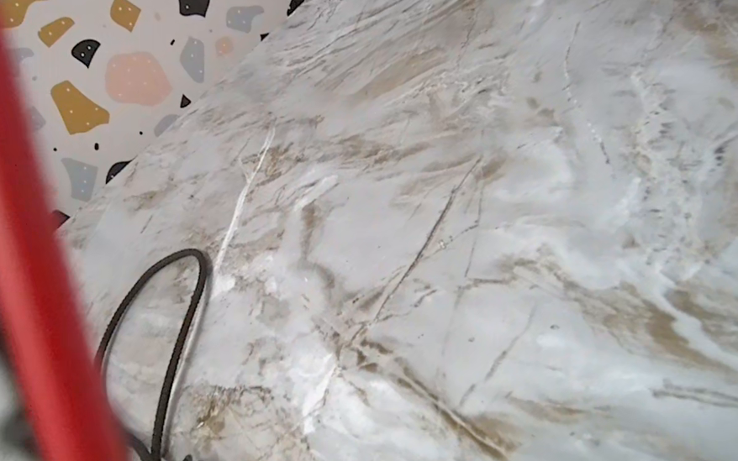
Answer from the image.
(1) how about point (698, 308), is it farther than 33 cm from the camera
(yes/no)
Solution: no
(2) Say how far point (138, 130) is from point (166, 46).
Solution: Estimated: 8.4 cm.
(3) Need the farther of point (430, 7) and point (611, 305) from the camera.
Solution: The more distant is point (430, 7).
